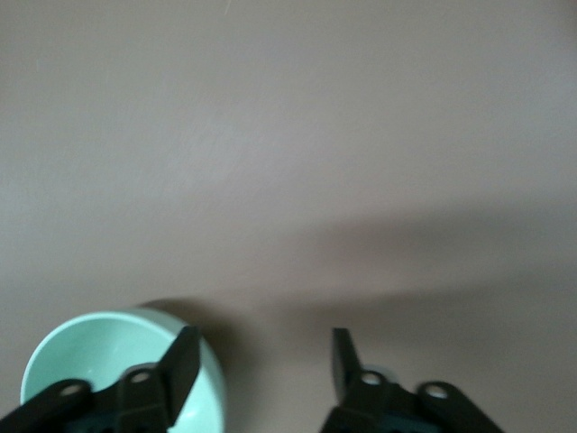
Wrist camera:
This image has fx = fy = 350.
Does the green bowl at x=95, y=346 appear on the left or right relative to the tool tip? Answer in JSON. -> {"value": "left"}
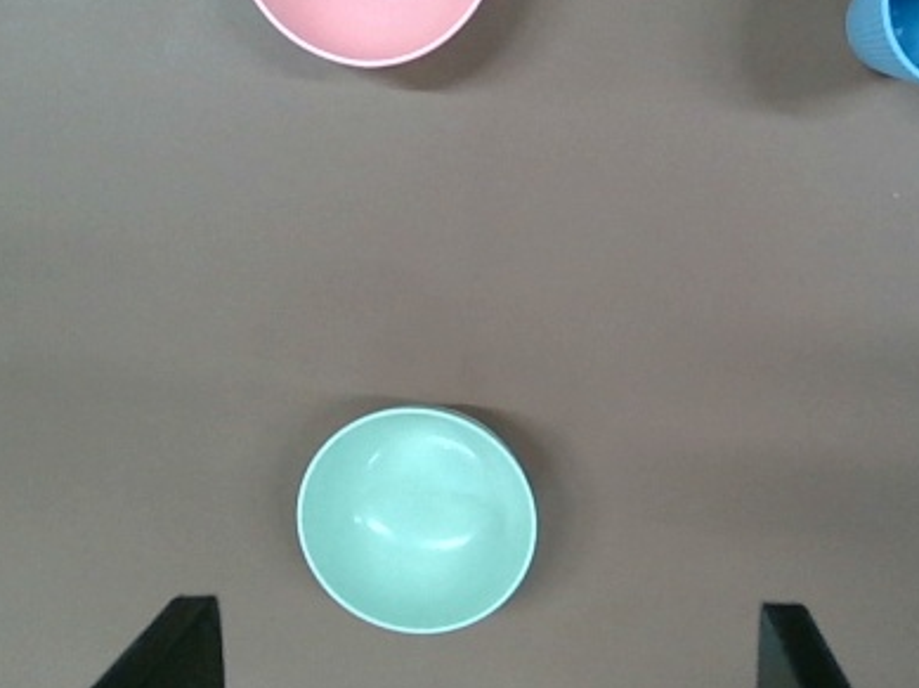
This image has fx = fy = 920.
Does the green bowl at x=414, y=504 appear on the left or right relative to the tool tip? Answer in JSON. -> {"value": "left"}
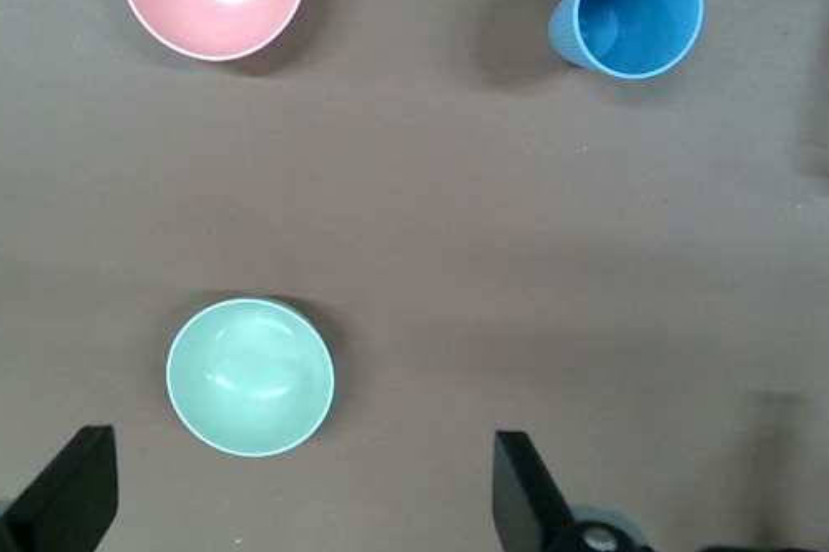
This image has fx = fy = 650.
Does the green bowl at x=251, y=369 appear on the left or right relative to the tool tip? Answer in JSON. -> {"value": "left"}
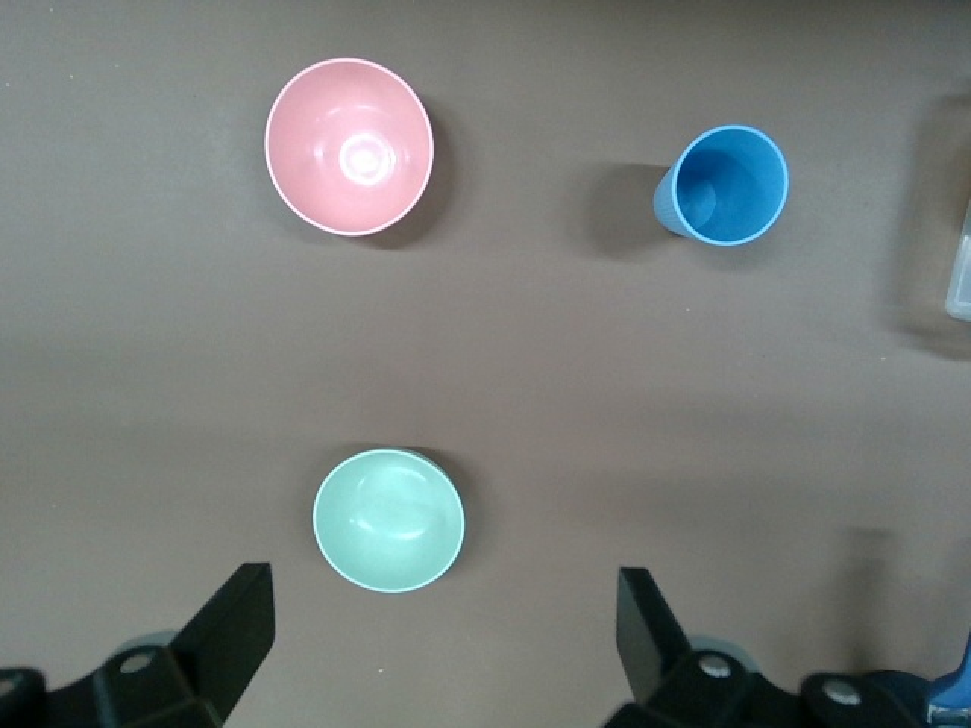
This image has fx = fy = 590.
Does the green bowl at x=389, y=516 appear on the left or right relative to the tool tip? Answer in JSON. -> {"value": "left"}
